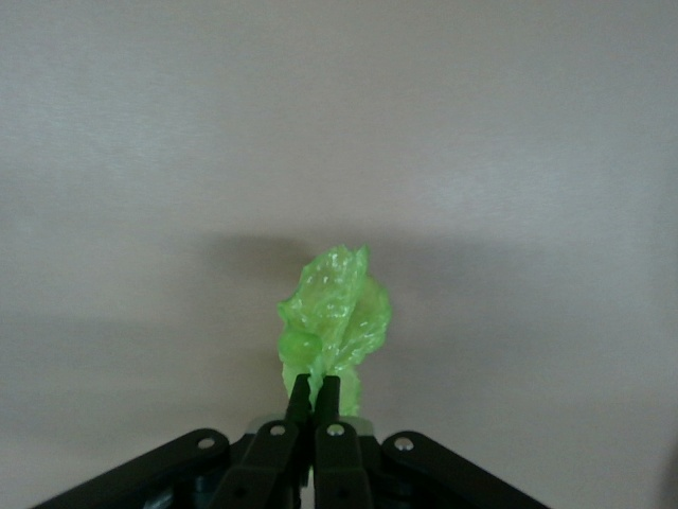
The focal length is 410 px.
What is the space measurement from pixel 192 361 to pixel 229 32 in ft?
0.570

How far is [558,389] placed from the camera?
0.275 meters

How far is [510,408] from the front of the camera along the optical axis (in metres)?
0.271

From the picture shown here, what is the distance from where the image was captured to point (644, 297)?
27.6 cm

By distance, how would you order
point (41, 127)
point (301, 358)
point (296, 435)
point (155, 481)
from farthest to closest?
1. point (41, 127)
2. point (301, 358)
3. point (296, 435)
4. point (155, 481)

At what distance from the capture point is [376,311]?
0.572ft

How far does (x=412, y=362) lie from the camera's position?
25.2 centimetres

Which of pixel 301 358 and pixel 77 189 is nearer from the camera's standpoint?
pixel 301 358

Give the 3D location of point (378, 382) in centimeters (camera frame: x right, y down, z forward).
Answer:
(2.2, 7.5, 25.0)

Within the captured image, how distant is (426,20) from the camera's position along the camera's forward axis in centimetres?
22.2

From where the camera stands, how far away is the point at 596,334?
0.898 ft

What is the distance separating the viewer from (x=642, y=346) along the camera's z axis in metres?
0.282

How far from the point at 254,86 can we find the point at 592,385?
28.8cm

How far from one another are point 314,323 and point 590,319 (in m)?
0.208

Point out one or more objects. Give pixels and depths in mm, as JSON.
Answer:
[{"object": "lettuce", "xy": [334, 318], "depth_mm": 162}]

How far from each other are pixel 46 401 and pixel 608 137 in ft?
1.174

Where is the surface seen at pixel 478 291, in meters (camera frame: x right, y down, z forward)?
(0.084, 0.020, 0.253)

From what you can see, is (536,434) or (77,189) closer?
(77,189)
